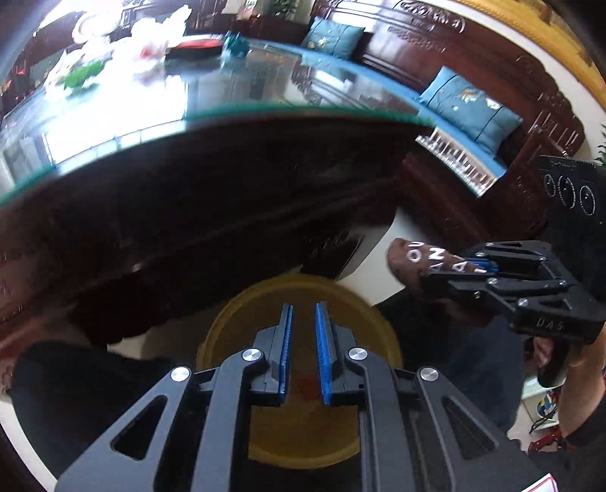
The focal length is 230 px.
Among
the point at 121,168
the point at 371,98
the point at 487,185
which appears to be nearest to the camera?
the point at 121,168

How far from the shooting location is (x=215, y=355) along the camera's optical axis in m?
0.27

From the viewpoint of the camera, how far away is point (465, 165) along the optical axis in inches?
21.79

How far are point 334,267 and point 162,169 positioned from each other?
45.5 centimetres

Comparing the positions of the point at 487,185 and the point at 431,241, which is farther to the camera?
the point at 431,241

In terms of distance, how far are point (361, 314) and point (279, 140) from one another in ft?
0.94

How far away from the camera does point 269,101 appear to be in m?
0.15

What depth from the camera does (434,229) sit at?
28.75 inches

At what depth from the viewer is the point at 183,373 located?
0.201 ft

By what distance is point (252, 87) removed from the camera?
17.4 centimetres

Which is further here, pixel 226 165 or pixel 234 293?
pixel 234 293

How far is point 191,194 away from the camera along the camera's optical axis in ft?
0.59

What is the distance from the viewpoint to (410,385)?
63 mm

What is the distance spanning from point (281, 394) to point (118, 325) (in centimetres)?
27.0

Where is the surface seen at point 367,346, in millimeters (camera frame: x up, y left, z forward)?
(-160, -108, 367)

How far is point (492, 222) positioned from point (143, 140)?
79.9cm

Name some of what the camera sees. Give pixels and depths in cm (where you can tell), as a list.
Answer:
- blue-cushioned wooden sofa [470,110]: 69.3 cm
- clear plastic bag [152,57]
- teal crumpled paper [235,40]
- sock [424,261]: 14.0 cm
- glass-topped wooden table [227,114]
- green paper [81,74]

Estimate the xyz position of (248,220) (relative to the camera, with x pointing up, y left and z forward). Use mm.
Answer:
(36, 62, 252)
